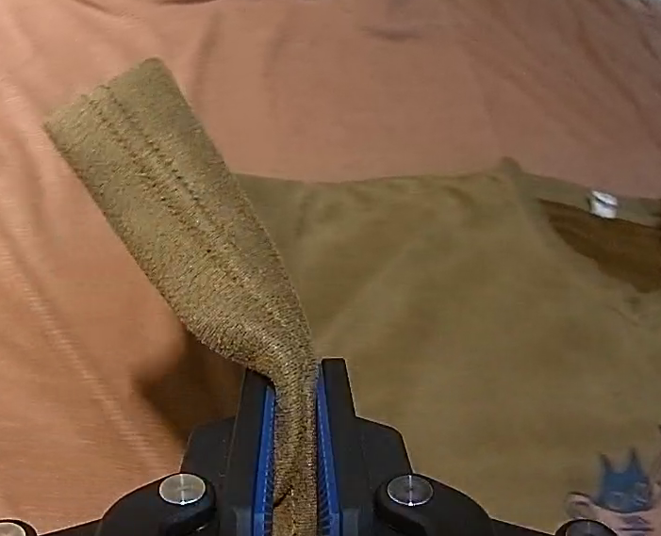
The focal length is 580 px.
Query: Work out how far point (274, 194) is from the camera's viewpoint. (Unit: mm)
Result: 326 mm.
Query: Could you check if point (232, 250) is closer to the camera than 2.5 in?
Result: No.
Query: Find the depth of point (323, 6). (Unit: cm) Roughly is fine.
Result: 46 cm.
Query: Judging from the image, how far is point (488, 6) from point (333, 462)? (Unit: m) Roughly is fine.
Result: 0.58 m.
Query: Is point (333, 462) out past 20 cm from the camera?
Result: No.
